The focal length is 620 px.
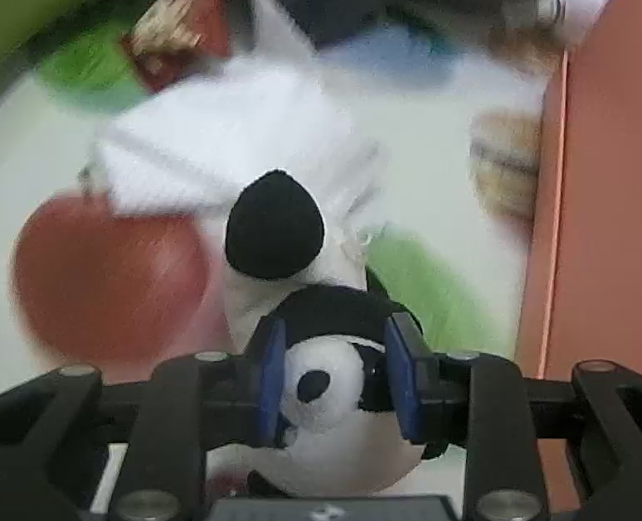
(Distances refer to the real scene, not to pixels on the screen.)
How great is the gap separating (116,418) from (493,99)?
311mm

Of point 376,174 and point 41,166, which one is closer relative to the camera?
point 41,166

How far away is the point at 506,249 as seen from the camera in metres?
0.295

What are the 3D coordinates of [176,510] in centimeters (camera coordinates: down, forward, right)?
(2.7, 6.0, -1.5)

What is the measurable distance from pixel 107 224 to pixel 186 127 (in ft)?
0.190

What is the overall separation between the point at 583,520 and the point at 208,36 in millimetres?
278

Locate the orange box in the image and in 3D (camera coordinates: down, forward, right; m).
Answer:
(601, 184), at (-0.029, 0.236, 0.117)

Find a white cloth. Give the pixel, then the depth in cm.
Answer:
(229, 143), 27.2 cm

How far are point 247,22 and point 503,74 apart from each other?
0.162 meters

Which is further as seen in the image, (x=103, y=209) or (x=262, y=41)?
(x=262, y=41)

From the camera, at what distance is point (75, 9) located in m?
0.311

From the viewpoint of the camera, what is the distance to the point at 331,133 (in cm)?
27.3

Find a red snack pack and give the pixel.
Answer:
[180,28]

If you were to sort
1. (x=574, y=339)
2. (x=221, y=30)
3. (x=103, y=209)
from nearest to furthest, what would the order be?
(x=574, y=339) < (x=103, y=209) < (x=221, y=30)

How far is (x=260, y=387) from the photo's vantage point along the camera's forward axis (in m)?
0.101

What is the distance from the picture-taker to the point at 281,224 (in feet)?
0.517

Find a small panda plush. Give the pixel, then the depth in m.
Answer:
[313, 316], 0.144 m

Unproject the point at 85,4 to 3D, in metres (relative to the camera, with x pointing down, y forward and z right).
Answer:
(-0.144, 0.314, -0.137)

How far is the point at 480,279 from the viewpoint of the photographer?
11.16 inches

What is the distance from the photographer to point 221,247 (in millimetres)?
264

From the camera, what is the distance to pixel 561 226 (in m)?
0.266
